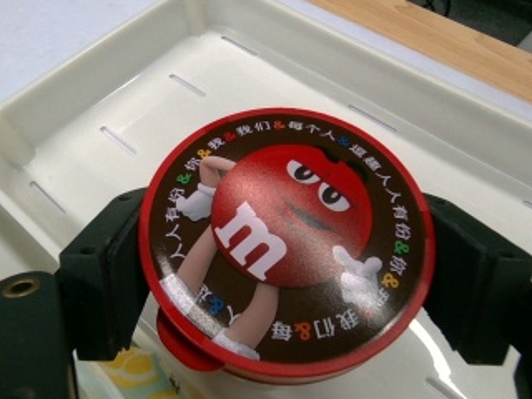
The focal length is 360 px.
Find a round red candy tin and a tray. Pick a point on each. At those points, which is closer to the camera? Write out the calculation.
Round red candy tin: pixel (286, 236), depth ≈ 8.3 cm
Tray: pixel (210, 59), depth ≈ 26.7 cm
Compare the depths: 8.3 < 26.7
Closer to the camera: round red candy tin
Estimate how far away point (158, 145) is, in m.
0.230
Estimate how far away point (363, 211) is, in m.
0.087
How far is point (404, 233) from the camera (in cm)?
8.4
